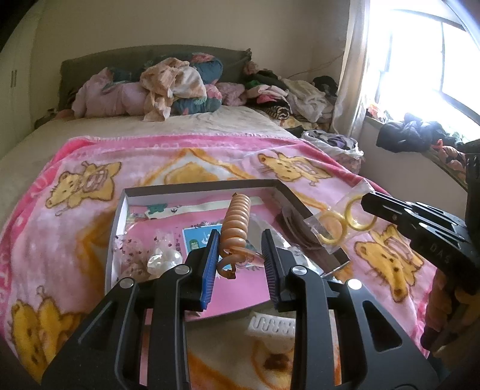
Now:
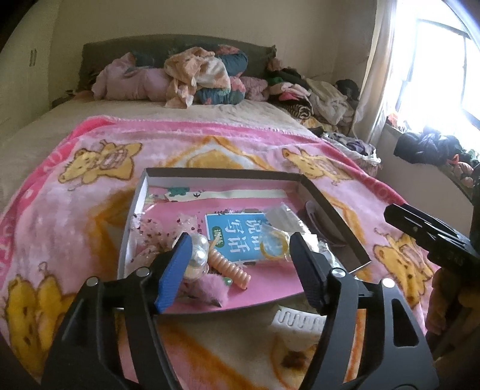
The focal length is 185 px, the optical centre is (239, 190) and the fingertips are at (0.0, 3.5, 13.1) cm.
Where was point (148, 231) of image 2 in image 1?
[130, 250]
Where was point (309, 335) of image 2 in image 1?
[285, 338]
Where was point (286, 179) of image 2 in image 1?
[261, 186]
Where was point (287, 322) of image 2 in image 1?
[262, 327]
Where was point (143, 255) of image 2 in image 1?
[127, 273]
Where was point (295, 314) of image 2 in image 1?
[269, 319]
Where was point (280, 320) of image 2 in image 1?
[255, 325]
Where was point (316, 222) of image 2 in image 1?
[293, 225]
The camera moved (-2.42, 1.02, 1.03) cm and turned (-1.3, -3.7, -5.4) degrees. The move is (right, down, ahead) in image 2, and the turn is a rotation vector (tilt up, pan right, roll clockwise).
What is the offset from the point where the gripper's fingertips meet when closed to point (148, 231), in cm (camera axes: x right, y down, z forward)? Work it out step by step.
In image 1: (130, 250)
Lens distortion: too large to triangulate
Depth by eye ≈ 18.8 cm
Right of the camera ≈ -10.3 cm
Down from the camera ≈ 4.6 cm
From the fingertips = (right, down, depth) − fingertips = (-10.3, 4.6, 18.8) − (0.0, 3.5, 13.1) = (-10.3, 1.1, 5.7) cm
If I closed now, would that point be between the fingertips? no
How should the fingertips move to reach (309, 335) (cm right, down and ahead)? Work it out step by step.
In image 1: (285, 338)
Lens distortion: too large to triangulate
Depth by eye ≈ 11.7 cm
Right of the camera ≈ 6.2 cm
Down from the camera ≈ 12.8 cm
From the fingertips = (right, down, depth) − fingertips = (6.2, 12.8, 11.7) − (0.0, 3.5, 13.1) = (6.2, 9.3, -1.4) cm
If I closed now, would that point be between the fingertips? no
